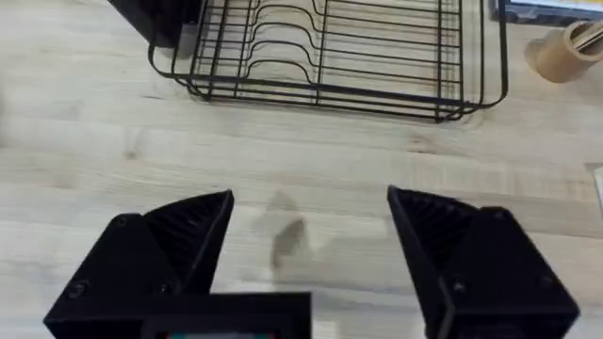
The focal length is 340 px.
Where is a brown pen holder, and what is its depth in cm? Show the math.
Location: (565, 47)
Endpoints: (555, 31), (581, 76)
Size in the image = √((581 - 555)² + (76 - 31)²) = 52 px
True size ≈ 6.9 cm
Distance = focal length × true size / size in the image = 340 × 6.9 / 52 = 45.1 cm
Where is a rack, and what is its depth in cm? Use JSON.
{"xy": [329, 47], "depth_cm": 49.2}
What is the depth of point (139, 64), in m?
0.48
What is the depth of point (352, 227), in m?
0.43
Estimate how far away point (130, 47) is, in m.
0.49
